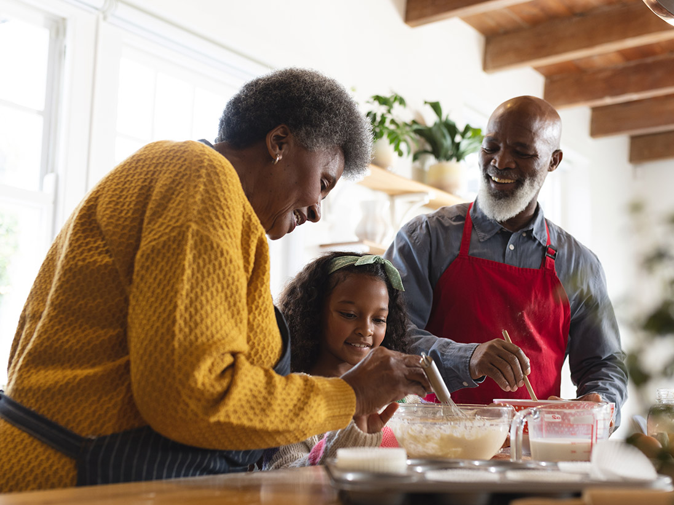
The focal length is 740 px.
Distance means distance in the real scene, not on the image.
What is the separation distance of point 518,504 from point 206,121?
277 cm

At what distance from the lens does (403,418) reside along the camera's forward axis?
1.16m

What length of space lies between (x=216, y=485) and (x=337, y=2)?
3154 mm

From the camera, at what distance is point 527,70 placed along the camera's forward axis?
5287mm

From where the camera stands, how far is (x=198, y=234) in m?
0.91

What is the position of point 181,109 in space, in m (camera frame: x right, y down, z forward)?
(-0.65, -0.59, 3.09)

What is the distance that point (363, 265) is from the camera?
80.8 inches

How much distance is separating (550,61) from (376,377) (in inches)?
156

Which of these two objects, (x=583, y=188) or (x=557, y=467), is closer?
(x=557, y=467)

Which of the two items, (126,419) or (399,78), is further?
(399,78)

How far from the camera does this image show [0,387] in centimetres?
249

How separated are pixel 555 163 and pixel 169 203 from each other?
1.82m

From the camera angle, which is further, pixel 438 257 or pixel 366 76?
pixel 366 76

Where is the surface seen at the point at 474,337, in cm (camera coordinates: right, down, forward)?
(39, 24, 212)

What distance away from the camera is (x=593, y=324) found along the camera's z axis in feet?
7.04

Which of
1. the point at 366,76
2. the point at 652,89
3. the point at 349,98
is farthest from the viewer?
the point at 652,89

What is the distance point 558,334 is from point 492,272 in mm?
264

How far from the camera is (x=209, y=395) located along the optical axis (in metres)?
0.86

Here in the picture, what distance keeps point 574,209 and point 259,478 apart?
535cm

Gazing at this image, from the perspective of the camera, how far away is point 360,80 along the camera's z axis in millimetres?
3714

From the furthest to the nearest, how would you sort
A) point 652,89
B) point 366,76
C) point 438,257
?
point 652,89, point 366,76, point 438,257

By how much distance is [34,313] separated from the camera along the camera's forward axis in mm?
1031

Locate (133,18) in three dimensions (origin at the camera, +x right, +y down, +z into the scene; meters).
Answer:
(-0.74, -0.85, 2.71)
